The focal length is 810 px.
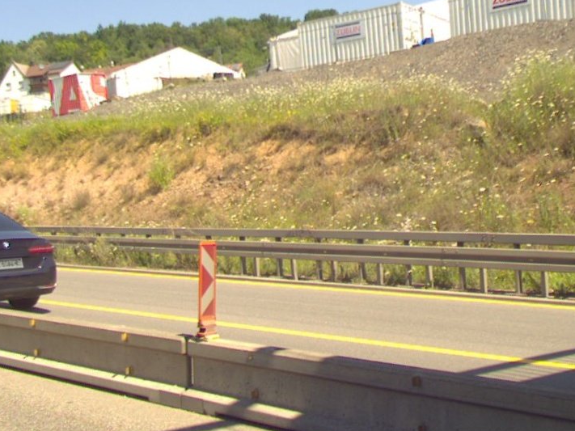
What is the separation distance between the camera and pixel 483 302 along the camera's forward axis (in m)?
11.6

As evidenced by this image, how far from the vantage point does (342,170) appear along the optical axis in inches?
858

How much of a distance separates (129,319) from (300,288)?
3992 millimetres

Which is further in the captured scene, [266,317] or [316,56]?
[316,56]

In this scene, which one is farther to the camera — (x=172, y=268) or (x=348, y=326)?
(x=172, y=268)

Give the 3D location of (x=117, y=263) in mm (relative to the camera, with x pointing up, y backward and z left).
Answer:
(-1043, -18363, 3852)

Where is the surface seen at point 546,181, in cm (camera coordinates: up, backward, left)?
(72, -1735, -559)

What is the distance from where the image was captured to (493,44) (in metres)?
33.5

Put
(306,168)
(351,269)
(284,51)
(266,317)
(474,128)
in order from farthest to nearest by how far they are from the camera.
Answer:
1. (284,51)
2. (306,168)
3. (474,128)
4. (351,269)
5. (266,317)

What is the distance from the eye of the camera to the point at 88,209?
92.9ft

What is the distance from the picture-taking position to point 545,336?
866 cm

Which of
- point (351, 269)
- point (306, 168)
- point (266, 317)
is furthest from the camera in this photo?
point (306, 168)

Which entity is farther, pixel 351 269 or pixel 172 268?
pixel 172 268

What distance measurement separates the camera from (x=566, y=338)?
8532 mm

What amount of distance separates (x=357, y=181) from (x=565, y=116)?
17.5ft

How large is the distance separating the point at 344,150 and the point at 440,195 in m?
4.64

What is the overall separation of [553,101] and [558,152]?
2.01 meters

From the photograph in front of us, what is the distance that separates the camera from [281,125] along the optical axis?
82.3 feet

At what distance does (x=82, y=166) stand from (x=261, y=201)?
1264 centimetres

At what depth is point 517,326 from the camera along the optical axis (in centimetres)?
926

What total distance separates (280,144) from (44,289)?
14.9 meters

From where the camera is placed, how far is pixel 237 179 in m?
24.4

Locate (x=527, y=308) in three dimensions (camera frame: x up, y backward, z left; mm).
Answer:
(-1196, -10727, -3199)
